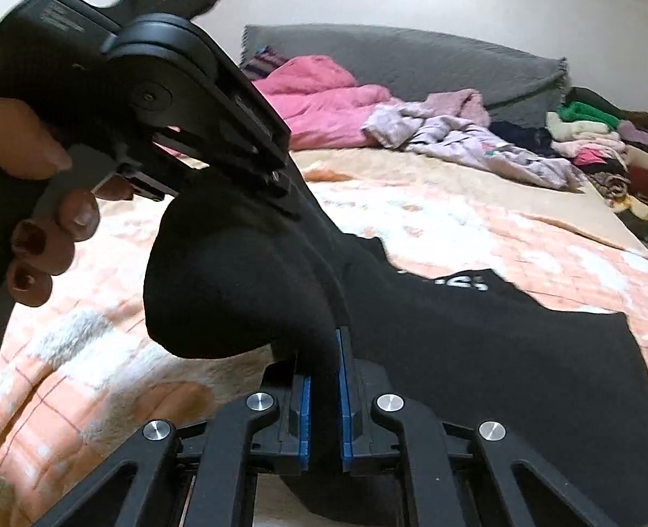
The spot at pixel (x=444, y=253) and the spot at pixel (x=381, y=427) differ in depth, and the closer of them is the spot at pixel (x=381, y=427).
Looking through the camera, the grey headboard cushion at (x=408, y=57) is about one hundred sixty-nine centimetres away.
Taking depth into account, the spot at pixel (x=250, y=413) and the grey headboard cushion at (x=408, y=57) are two hundred thirteen centimetres apart.
Measured point to point, the spot at pixel (x=90, y=380) and the spot at pixel (x=427, y=30) are two hundred thirty-four centimetres apart.
Of the spot at pixel (x=250, y=413) and the spot at pixel (x=427, y=30), the camera is closer to the spot at pixel (x=250, y=413).
